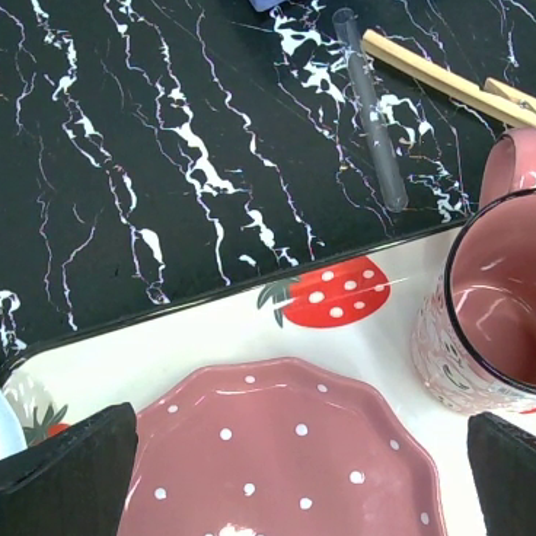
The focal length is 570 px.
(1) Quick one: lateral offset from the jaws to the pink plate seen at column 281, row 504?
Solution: 0.016 m left
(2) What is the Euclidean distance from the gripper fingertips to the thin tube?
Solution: 0.284 m
